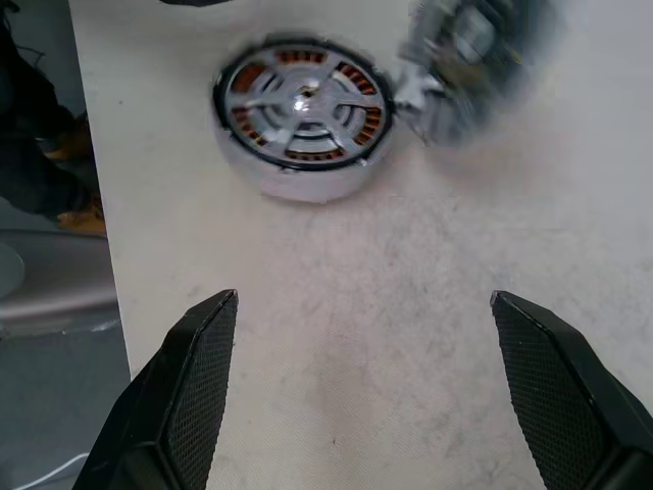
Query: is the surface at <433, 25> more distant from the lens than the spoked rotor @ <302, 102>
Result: no
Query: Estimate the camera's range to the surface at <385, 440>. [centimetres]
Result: 15.7 centimetres
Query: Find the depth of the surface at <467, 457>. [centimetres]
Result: 15.4 centimetres
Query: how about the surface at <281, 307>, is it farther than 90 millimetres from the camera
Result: yes
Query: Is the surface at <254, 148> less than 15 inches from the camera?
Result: yes
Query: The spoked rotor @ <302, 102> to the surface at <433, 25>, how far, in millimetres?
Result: 69 millimetres
